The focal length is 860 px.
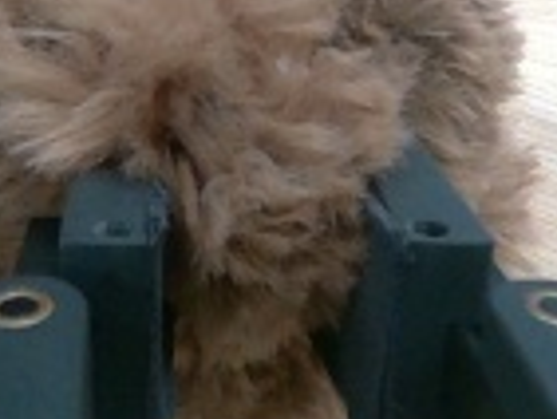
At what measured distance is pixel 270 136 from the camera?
8.7cm

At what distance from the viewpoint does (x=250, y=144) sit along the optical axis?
0.09 meters

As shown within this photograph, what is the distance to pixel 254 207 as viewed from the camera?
85 millimetres

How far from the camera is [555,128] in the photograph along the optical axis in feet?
0.75

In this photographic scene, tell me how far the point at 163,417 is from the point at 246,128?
2.9cm

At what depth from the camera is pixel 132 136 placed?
0.09 meters

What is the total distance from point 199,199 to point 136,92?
0.01 meters

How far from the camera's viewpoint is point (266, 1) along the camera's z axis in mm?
88

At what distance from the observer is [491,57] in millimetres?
109

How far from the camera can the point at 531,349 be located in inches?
2.78

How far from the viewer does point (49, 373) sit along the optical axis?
62 mm

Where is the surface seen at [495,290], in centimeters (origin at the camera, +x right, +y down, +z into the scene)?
(1.9, 0.7, 7.9)

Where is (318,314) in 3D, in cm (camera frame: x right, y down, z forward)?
(0.4, 1.1, 9.3)

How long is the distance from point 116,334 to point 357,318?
2.6 cm

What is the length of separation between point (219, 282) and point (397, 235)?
2.0cm

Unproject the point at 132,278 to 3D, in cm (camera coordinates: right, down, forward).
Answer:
(-1.3, 0.6, 7.5)

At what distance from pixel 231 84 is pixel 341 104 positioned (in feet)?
0.04
